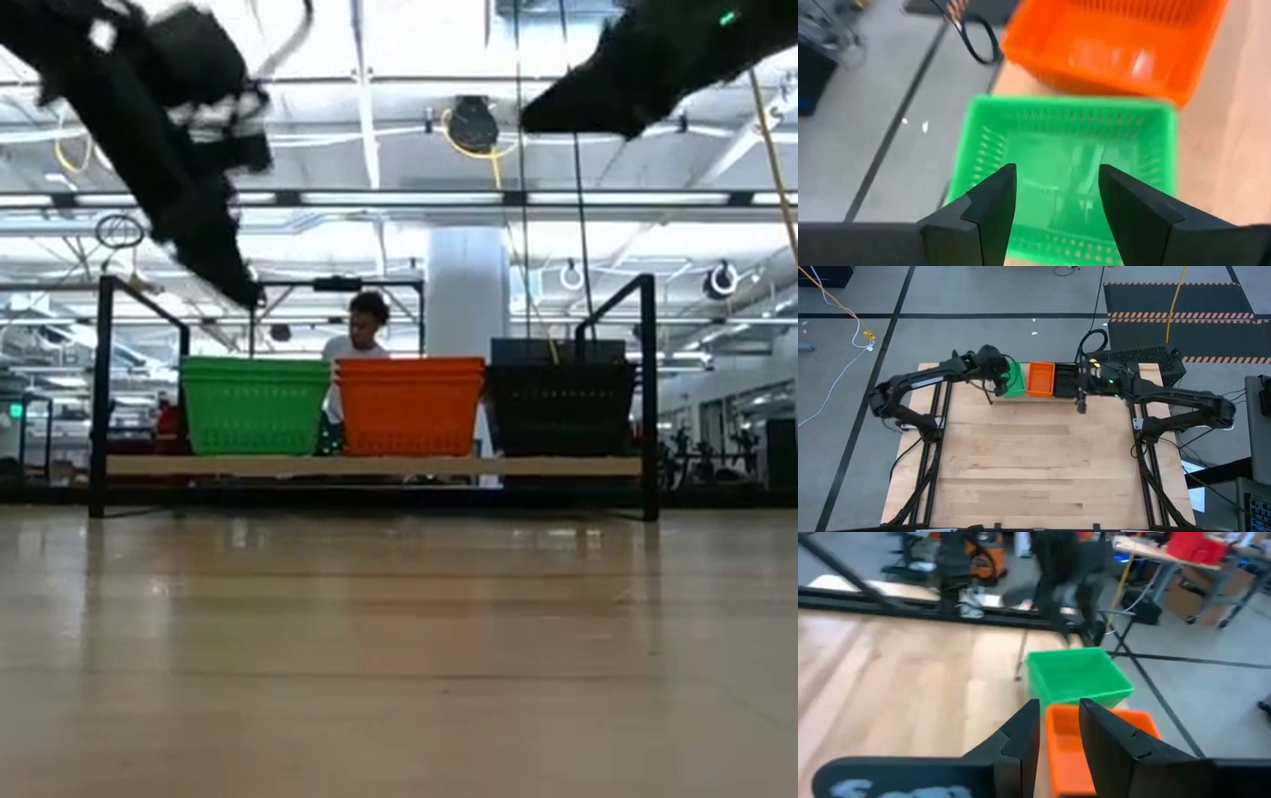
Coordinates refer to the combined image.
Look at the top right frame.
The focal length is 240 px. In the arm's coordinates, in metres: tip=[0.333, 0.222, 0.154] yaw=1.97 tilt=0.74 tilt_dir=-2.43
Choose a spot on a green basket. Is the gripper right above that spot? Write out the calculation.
Green basket: at (1065, 159)
Where the gripper would land: (1083, 199)
Offset right in the picture ≈ -0.015 m
Offset up in the picture ≈ 0.038 m
Picture right, in the arm's axes = (cos(yaw), sin(yaw)) = (cos(1.97), sin(1.97)) = (-0.389, 0.921)
Picture up, in the arm's axes = (-sin(yaw), cos(yaw)) = (-0.921, -0.389)
Move = offset right · picture right + offset up · picture up = -0.015 · (-0.389, 0.921) + 0.038 · (-0.921, -0.389) = (-0.029, -0.029) m
Goal = tip + move = (0.333, 0.222) + (-0.029, -0.029) = (0.304, 0.193) m
Length of the move = √((-0.029)² + (-0.029)²) = 0.041 m
Lined up (within 0.02 m)? 0.041 ≥ 0.02, so no
